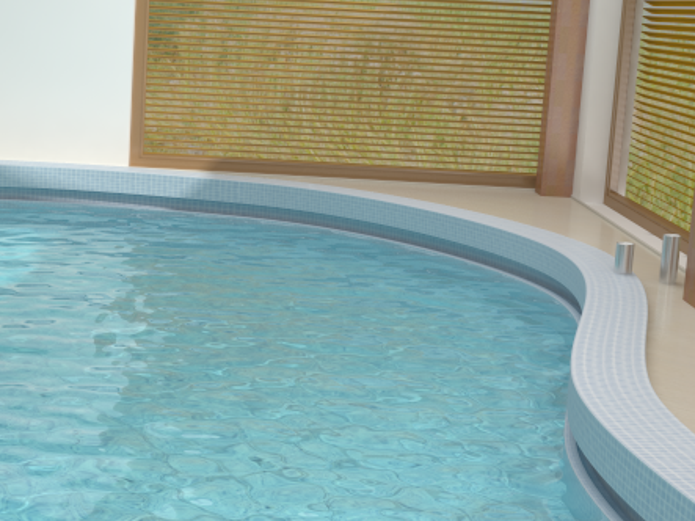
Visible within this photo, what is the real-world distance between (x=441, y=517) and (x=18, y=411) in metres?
2.14

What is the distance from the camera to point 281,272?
403 inches

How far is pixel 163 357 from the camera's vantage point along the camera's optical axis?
7.62 meters

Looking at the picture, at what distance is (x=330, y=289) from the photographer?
9.74m

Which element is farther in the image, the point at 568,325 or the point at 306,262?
the point at 306,262

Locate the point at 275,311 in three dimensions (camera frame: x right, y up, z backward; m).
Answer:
(-0.47, -0.33, -8.93)

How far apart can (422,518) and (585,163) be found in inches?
319

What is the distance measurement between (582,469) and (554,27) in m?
7.73

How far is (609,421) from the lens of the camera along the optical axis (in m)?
5.82

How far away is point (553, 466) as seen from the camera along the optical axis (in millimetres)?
6257

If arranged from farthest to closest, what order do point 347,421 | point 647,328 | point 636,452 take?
point 647,328 → point 347,421 → point 636,452

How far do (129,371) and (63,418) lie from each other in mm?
911

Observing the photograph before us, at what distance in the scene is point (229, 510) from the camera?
542 centimetres

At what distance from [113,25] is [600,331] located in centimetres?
734

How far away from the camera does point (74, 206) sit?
500 inches

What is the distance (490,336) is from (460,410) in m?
1.69

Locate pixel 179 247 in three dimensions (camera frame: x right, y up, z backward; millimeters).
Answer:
(-1334, 106, -10974)

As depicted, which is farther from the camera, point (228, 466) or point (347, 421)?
point (347, 421)

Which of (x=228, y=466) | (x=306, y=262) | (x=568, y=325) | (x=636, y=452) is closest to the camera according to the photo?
(x=636, y=452)

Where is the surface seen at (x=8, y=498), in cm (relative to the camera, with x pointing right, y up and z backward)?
(-132, -93, -536)

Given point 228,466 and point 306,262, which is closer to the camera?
point 228,466

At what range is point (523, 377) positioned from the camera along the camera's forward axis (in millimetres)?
7747

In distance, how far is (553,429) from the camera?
6823mm
